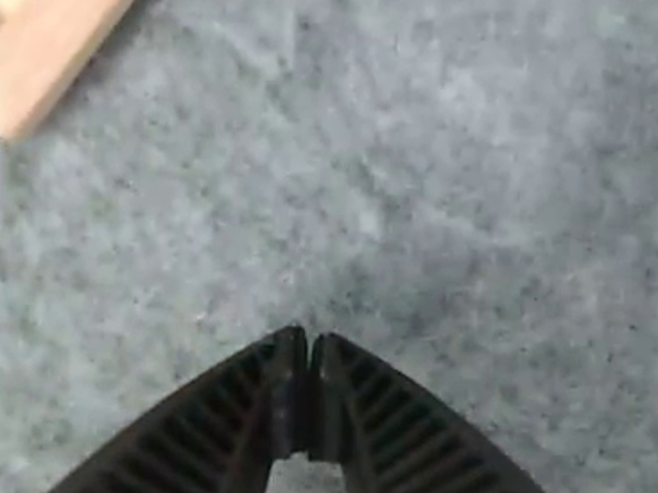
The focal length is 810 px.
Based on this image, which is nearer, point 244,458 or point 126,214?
point 244,458

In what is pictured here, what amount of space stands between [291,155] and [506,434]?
2.36 inches

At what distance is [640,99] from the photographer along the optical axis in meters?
0.133

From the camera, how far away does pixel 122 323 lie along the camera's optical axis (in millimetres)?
128

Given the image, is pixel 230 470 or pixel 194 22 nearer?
pixel 230 470

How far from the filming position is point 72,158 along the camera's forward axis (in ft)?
0.405

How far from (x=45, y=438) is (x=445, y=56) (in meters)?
0.087

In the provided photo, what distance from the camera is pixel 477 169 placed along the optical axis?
132mm

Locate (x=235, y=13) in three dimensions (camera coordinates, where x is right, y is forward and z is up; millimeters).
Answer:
(-14, 122, 35)

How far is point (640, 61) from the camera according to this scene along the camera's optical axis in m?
0.132

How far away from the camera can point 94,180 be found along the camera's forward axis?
12.4 centimetres

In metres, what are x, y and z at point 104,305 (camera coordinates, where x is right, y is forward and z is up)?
(-0.035, 0.128, -0.009)

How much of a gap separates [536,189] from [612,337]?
0.096 feet

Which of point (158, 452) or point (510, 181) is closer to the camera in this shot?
point (158, 452)

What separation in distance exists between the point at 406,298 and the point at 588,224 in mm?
33

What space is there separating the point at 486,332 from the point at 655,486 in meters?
0.043

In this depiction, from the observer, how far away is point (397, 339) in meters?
0.134

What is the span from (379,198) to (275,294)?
23 mm

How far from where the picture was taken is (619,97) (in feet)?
0.435

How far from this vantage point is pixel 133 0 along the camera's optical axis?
11.9cm

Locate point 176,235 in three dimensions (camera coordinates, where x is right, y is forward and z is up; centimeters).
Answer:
(-2.4, 12.7, 0.2)
